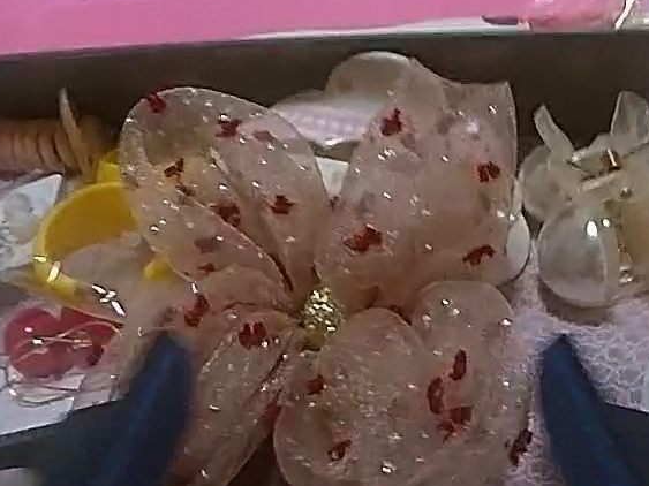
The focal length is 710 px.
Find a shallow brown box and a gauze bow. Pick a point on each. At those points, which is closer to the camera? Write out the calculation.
Shallow brown box: at (571, 73), depth ≈ 15.9 cm
Gauze bow: at (346, 327), depth ≈ 12.2 cm
Depths: 12.2 < 15.9
Closer to the camera: gauze bow
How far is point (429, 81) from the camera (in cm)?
14.5
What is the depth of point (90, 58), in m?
0.18
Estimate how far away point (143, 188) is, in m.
0.14
